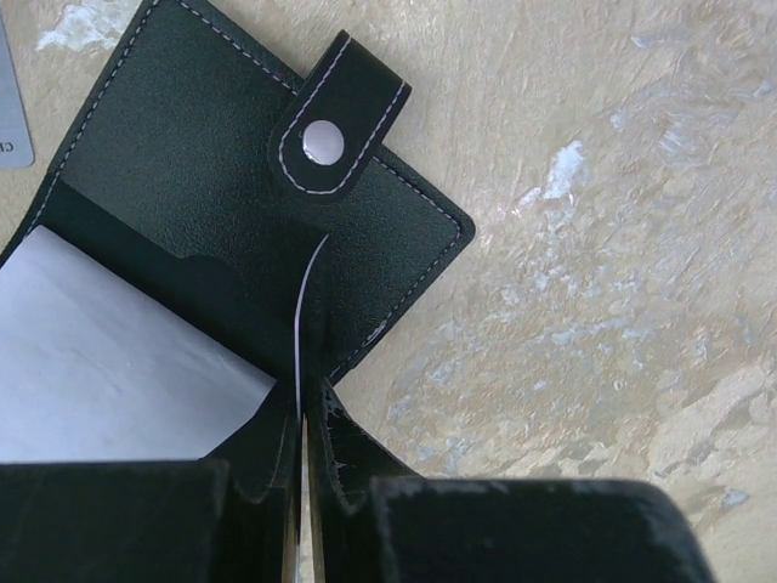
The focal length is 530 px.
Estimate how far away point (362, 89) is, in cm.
12.1
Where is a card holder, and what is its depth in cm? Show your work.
Position in the image: (166, 194)
Endpoints: (57, 154), (374, 343)
Size in pixels = √((374 − 57)² + (343 − 154)²) = 369 px
Real size ≈ 10.5 cm
Depth = focal length × real size / size in pixels = 530 × 10.5 / 369 = 15.1 cm
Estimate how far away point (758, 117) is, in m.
0.141
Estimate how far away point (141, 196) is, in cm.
14.6
